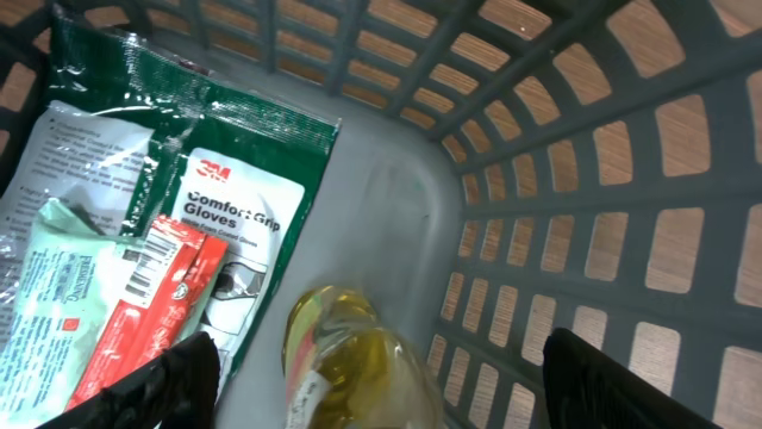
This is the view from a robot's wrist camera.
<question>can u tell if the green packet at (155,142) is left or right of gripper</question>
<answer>left</answer>
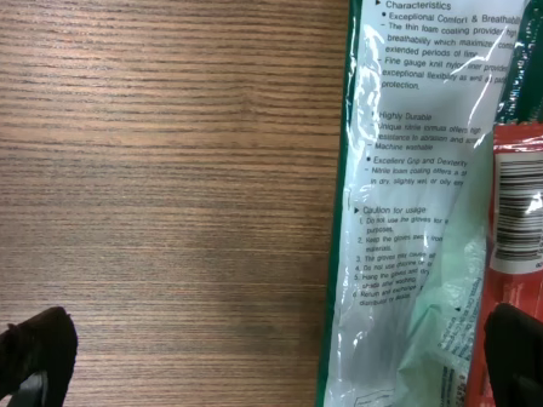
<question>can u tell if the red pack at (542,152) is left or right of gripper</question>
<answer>right</answer>
